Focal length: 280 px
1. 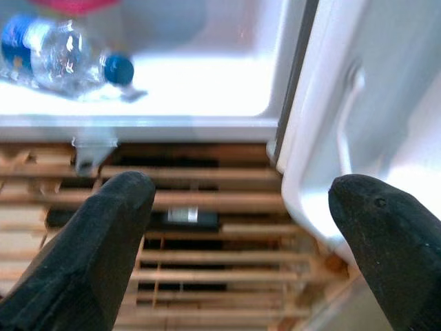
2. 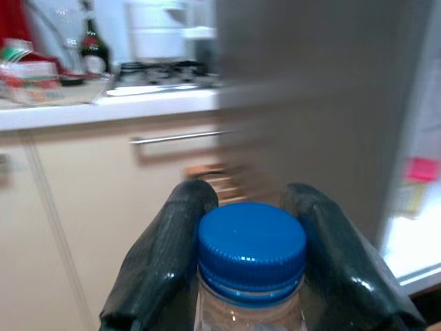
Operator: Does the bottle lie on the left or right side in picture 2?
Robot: left
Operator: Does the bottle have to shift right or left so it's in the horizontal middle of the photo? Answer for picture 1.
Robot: right
